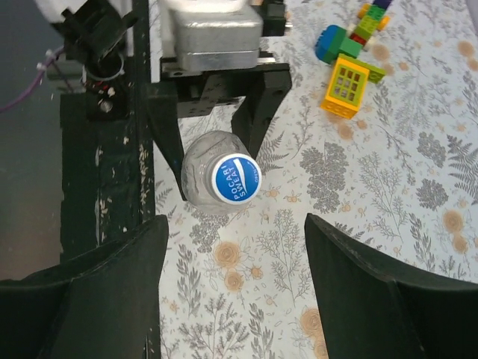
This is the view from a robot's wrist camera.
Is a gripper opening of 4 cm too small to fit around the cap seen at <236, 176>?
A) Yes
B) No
B) No

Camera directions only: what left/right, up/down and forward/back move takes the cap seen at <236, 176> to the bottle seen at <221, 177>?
left 0.8 cm; down 0.1 cm; back 0.2 cm

